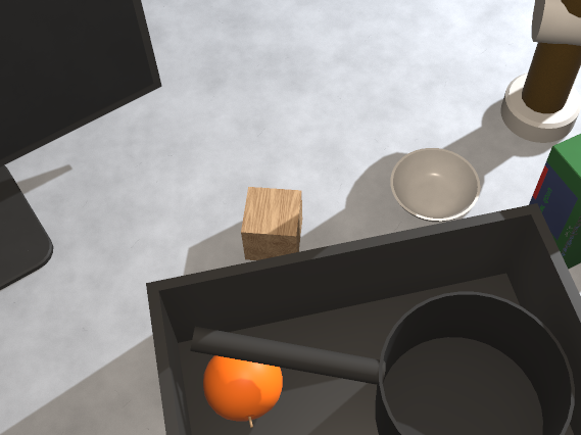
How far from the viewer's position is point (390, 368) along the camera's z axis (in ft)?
2.601

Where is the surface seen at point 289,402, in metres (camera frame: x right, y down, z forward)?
(-0.001, 0.183, 0.782)

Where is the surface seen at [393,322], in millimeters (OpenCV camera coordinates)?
(108, 109, 825)

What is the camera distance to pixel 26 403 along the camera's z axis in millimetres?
792

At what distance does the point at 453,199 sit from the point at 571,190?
0.183 metres

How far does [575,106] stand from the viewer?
0.934m

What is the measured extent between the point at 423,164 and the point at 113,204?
1.191 ft

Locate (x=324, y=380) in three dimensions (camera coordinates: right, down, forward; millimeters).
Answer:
(34, 164, 793)

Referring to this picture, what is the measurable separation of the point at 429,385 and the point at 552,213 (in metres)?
0.211

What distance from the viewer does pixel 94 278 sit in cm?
86.8

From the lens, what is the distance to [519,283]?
82.1cm

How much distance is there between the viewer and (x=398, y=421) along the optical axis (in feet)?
2.507

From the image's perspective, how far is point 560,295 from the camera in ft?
2.377

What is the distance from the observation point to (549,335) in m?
0.710

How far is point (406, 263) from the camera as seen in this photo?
784mm
